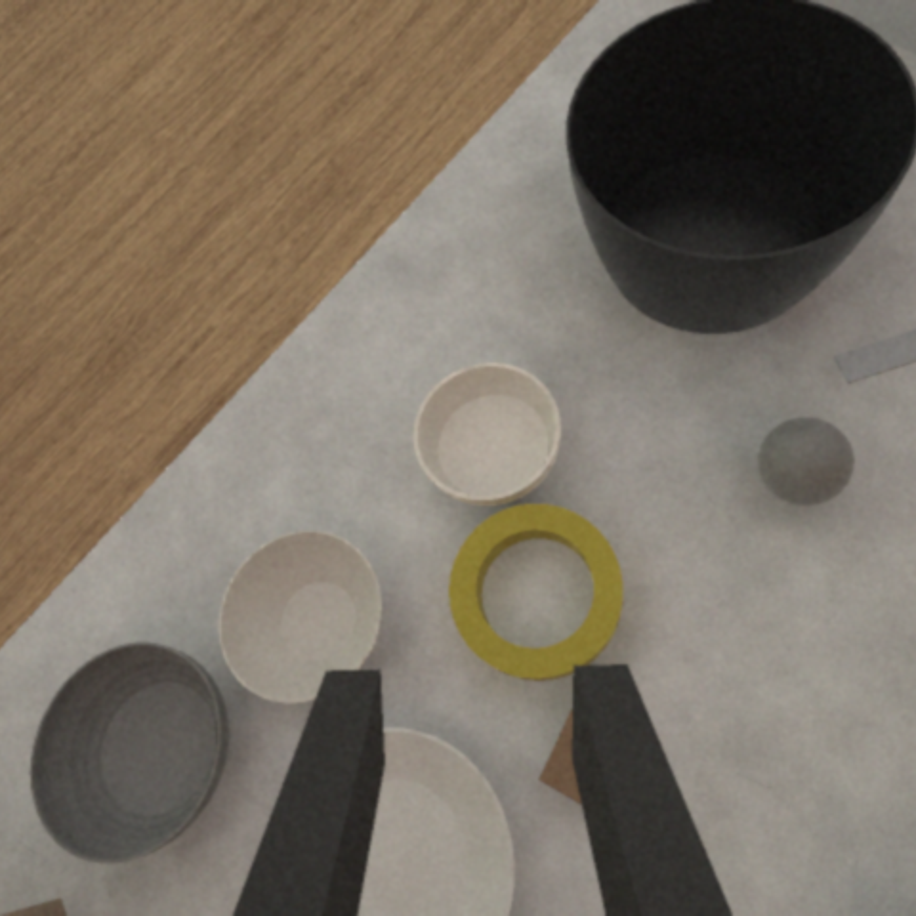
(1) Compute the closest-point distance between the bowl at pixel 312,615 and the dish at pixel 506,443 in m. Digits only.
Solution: 0.067
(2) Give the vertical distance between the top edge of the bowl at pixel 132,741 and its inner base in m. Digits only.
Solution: 0.037
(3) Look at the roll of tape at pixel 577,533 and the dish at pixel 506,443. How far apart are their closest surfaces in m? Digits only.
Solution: 0.005
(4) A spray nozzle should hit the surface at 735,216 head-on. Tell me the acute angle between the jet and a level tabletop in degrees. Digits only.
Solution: 90
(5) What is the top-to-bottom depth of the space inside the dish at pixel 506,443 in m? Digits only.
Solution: 0.030
